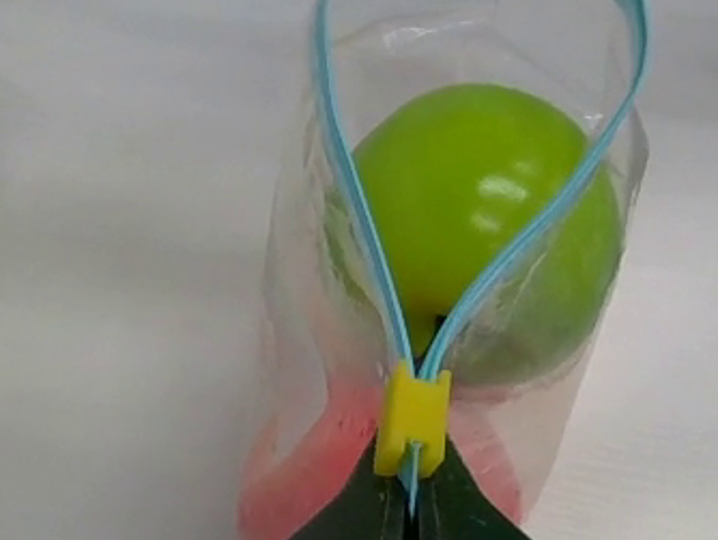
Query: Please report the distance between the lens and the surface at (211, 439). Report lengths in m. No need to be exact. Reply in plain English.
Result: In this image, the depth of the surface at (211, 439) is roughly 0.31m.
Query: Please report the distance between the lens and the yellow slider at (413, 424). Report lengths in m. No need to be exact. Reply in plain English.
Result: In this image, the depth of the yellow slider at (413, 424) is roughly 0.12m.
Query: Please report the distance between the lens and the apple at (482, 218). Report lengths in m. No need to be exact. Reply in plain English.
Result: In this image, the depth of the apple at (482, 218) is roughly 0.20m.
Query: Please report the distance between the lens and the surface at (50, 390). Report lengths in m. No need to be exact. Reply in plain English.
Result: In this image, the depth of the surface at (50, 390) is roughly 0.33m.
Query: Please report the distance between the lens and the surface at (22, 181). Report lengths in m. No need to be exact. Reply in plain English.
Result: In this image, the depth of the surface at (22, 181) is roughly 0.40m.
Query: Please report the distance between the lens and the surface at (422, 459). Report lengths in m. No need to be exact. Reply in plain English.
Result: In this image, the depth of the surface at (422, 459) is roughly 0.11m.
